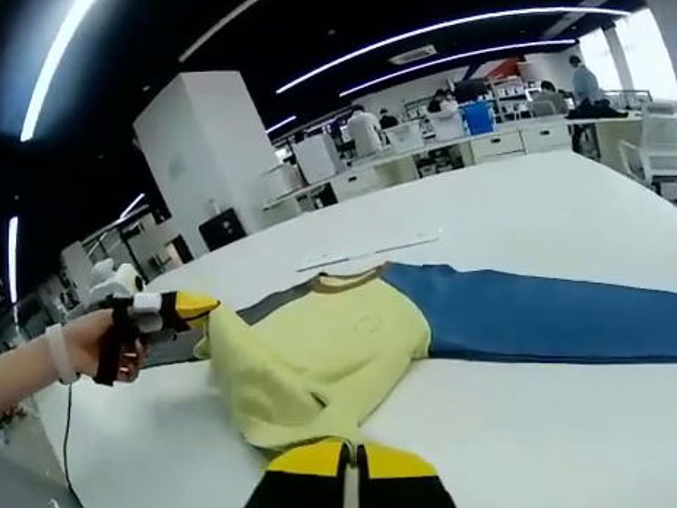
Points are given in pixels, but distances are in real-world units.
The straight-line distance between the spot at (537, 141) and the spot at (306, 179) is 192.1 cm.
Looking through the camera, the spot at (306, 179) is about 267.3 cm away.
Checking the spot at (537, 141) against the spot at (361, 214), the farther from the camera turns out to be the spot at (537, 141).
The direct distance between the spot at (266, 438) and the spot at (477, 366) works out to 18.2 cm.
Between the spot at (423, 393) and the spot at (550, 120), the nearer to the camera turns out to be the spot at (423, 393).
